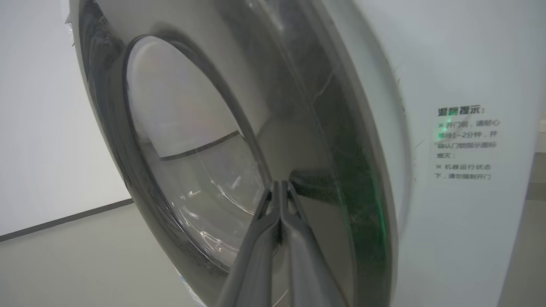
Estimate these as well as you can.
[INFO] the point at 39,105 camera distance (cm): 89.9
